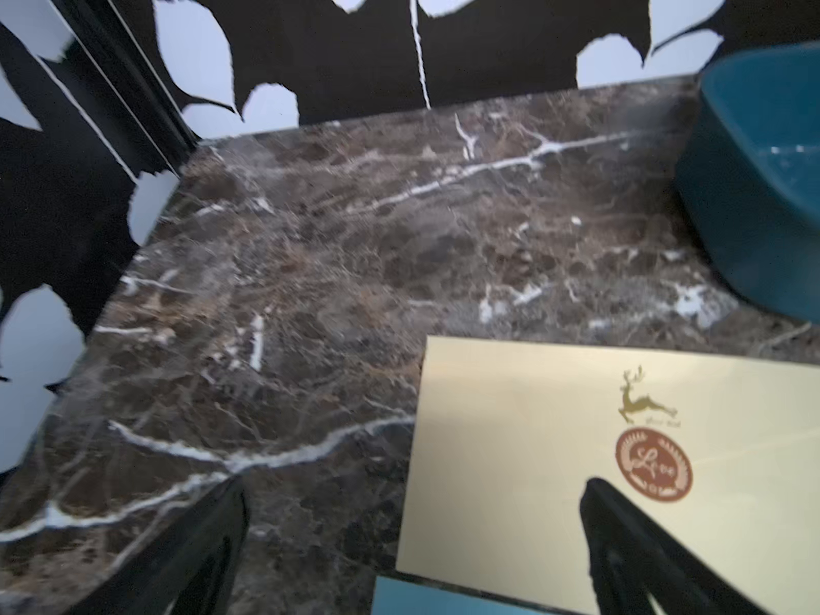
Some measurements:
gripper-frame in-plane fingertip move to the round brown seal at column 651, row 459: Right by 11.3 cm, down by 4.6 cm.
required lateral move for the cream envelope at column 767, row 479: Right.
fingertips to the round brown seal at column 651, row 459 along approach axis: 4.8 cm.
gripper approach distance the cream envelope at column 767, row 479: 3.7 cm.
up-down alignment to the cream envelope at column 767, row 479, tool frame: Down by 4.4 cm.
